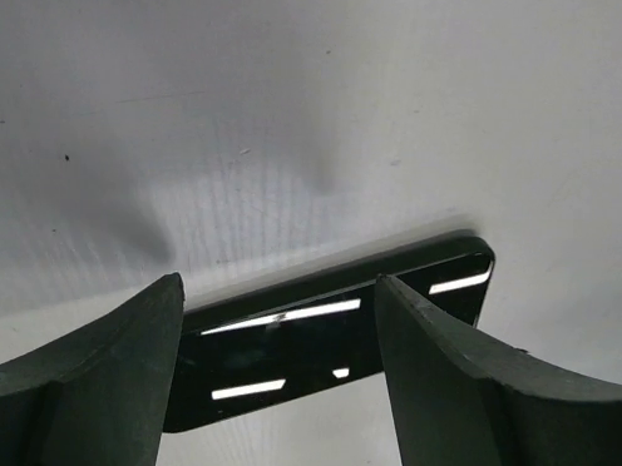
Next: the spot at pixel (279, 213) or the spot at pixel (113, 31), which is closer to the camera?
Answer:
the spot at pixel (113, 31)
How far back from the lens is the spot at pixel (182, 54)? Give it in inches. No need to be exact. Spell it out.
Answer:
four inches
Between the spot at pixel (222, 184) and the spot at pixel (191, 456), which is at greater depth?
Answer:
the spot at pixel (191, 456)
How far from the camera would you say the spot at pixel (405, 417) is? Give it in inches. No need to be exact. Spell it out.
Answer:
four inches
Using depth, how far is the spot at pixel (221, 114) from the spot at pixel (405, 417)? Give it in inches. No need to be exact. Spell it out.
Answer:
three inches
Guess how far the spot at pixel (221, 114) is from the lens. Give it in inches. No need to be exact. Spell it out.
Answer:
five inches
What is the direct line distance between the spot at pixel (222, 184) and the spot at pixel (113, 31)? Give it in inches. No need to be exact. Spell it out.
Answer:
two inches
